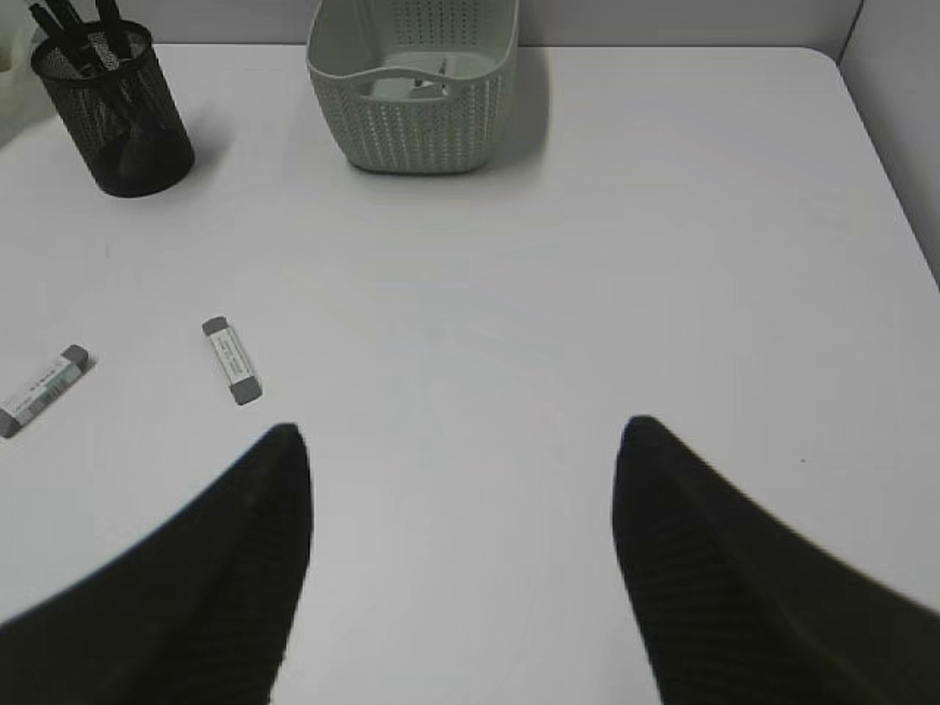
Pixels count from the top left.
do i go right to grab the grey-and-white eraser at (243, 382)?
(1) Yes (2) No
2
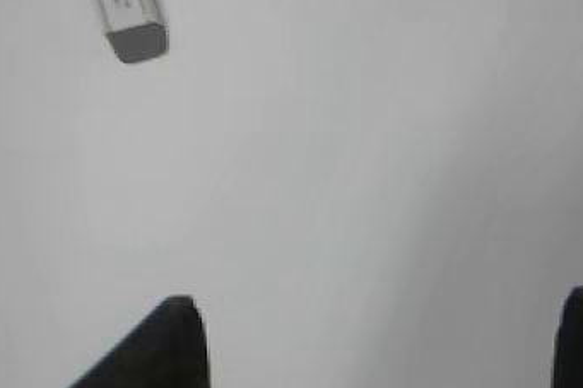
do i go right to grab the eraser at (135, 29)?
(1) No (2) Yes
1
